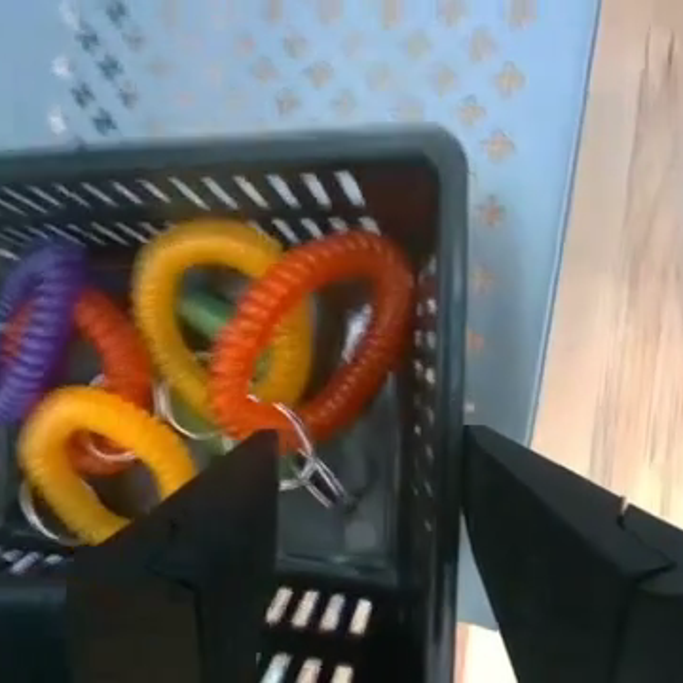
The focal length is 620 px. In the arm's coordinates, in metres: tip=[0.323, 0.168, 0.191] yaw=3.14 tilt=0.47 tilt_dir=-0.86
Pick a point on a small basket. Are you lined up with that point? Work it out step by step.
Small basket: pixel (118, 361)
Spot straight below the gripper: (474, 386)
Error right in the picture ≈ -0.075 m
Error up in the picture ≈ 0.016 m
Picture right, in the arm's axes = (cos(yaw), sin(yaw)) = (cos(3.14), sin(3.14)) = (-1.000, 0.002)
Picture up, in the arm's axes = (-sin(yaw), cos(yaw)) = (-0.002, -1.000)
Move = error right × picture right + error up × picture up = -0.075 × (-1.000, 0.002) + 0.016 × (-0.002, -1.000) = (0.075, -0.016) m
New position = tip + move = (0.323, 0.168) + (0.075, -0.016) = (0.398, 0.152) m
Length of the move = √(0.075² + (-0.016)²) = 0.077 m
Lined up (within 0.02 m)? 0.077 ≥ 0.02, so no
